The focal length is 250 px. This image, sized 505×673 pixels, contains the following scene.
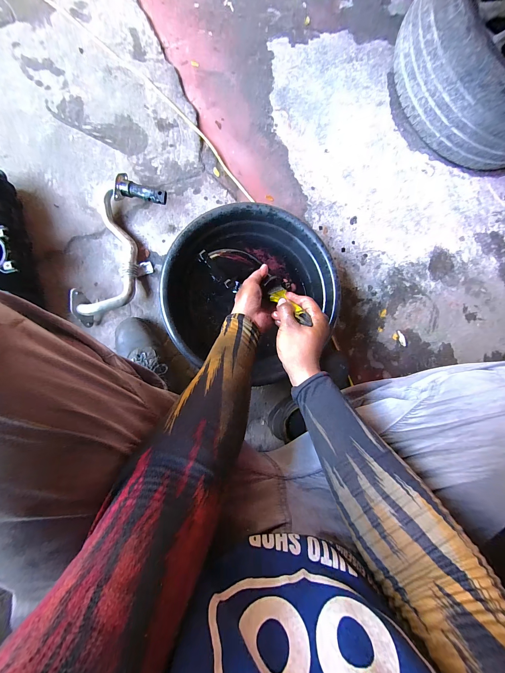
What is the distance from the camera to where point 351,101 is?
704 mm

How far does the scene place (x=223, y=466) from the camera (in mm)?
255

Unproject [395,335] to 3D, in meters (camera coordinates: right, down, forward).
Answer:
(0.421, -0.002, 0.725)

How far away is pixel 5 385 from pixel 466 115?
1.030 m

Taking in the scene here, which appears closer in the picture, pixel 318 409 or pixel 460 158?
pixel 318 409

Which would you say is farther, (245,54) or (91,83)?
(245,54)

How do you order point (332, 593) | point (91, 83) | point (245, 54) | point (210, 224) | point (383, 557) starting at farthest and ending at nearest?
1. point (245, 54)
2. point (91, 83)
3. point (210, 224)
4. point (383, 557)
5. point (332, 593)

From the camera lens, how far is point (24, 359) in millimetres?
173

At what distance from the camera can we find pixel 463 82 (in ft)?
1.910

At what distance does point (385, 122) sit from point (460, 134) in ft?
0.650

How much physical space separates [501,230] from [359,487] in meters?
0.969

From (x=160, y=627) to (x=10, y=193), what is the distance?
749 millimetres

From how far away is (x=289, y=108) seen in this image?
686mm

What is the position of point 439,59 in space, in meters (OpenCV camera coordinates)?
(0.453, -0.669, 0.595)

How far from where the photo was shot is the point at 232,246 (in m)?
0.647

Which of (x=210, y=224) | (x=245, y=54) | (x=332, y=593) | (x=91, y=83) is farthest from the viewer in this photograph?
(x=245, y=54)

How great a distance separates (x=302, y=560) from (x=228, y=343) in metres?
0.252

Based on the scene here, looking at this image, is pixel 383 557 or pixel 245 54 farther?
pixel 245 54

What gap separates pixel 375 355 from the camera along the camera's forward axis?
715 mm

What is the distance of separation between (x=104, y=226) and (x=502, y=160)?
3.614 feet

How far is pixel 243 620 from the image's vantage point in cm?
19.3

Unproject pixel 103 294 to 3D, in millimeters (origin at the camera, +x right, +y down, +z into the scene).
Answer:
(-367, -104, 607)

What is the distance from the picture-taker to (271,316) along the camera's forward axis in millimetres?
435
